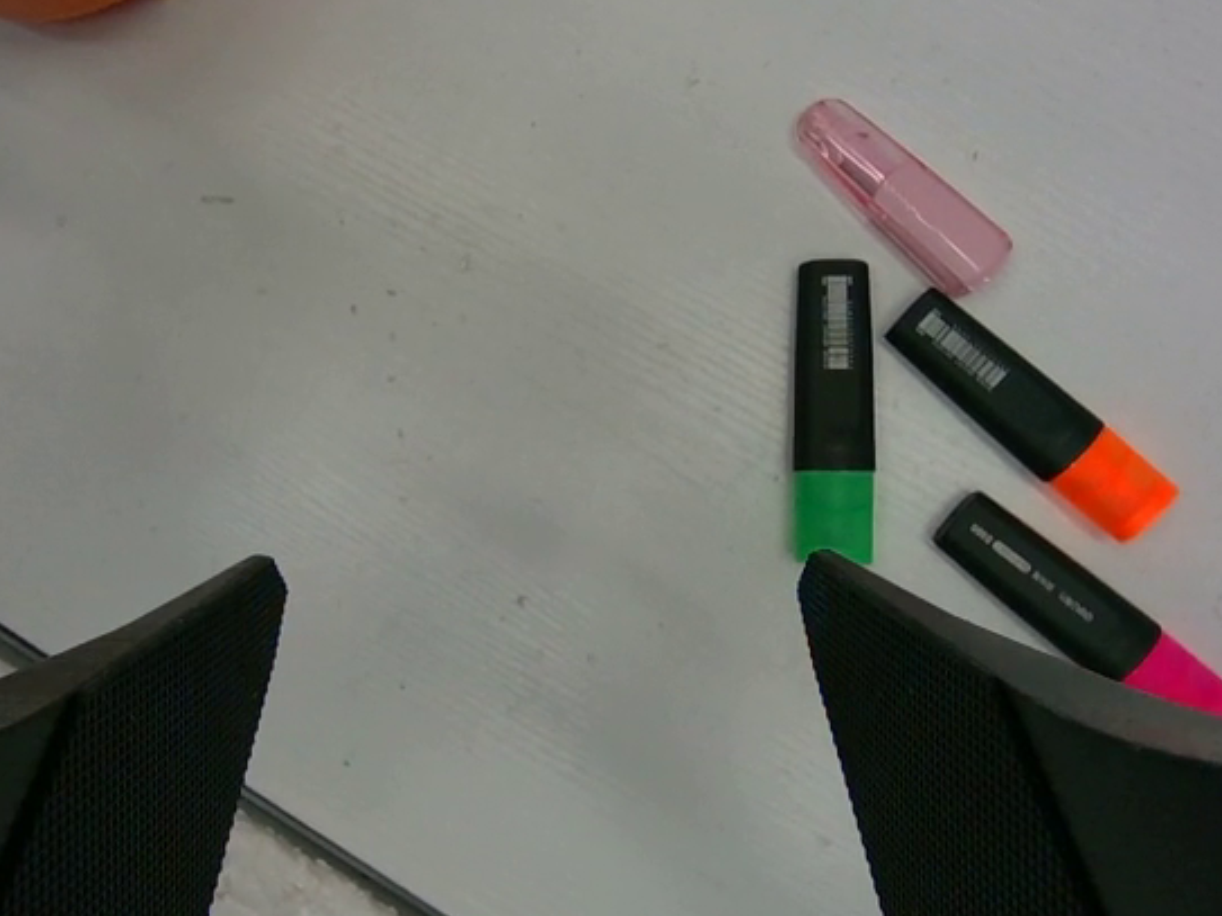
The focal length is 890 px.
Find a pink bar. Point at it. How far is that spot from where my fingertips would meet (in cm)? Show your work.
Where the fingertips would meet: at (540, 557), depth ~ 14.9 cm
Pink bar: at (939, 228), depth ~ 29.9 cm
Ahead = object depth - fingertip depth = 29.9 - 14.9 = 15.0 cm
Right of the fingertips ~ 13.4 cm
Down from the fingertips ~ -9.3 cm
Total distance = sqrt(ahead**2 + right**2 + down**2) = sqrt(15.0**2 + 13.4**2 + (-9.3)**2) = 22.2 cm
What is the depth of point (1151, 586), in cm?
30.2
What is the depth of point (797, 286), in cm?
31.0
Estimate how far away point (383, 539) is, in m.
0.326
